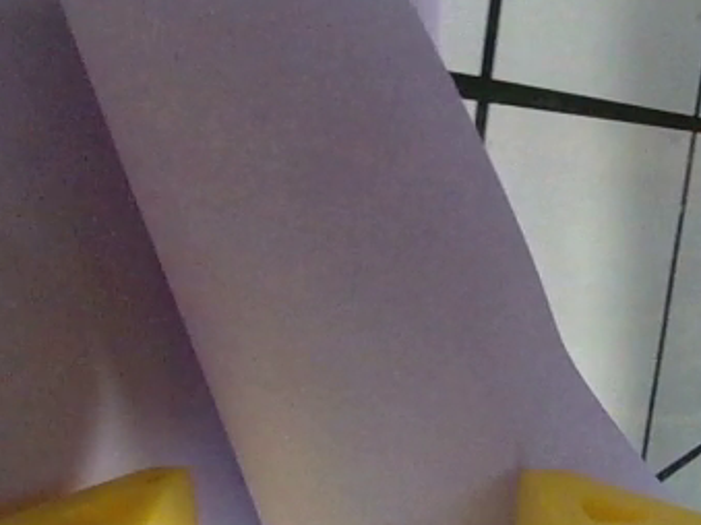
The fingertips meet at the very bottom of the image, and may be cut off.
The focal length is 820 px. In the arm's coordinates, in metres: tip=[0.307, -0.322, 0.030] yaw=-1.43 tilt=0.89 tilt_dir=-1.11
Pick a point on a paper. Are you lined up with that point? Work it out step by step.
Paper: pixel (340, 251)
Going straight down, the gripper lands at: (351, 507)
Gap right in the picture ≈ -0.004 m
Gap up in the picture ≈ 0.031 m
Picture right, in the arm's axes = (cos(yaw), sin(yaw)) = (cos(-1.43), sin(-1.43)) = (0.140, -0.990)
Picture up, in the arm's axes = (-sin(yaw), cos(yaw)) = (0.990, 0.140)
Move = gap right × picture right + gap up × picture up = -0.004 × (0.140, -0.990) + 0.031 × (0.990, 0.140) = (0.030, 0.008) m
Target = tip + move = (0.307, -0.322) + (0.030, 0.008) = (0.337, -0.314) m
Distance to move = √(0.030² + 0.008²) = 0.031 m
Lined up (within 0.02 m)? 0.031 ≥ 0.02, so no
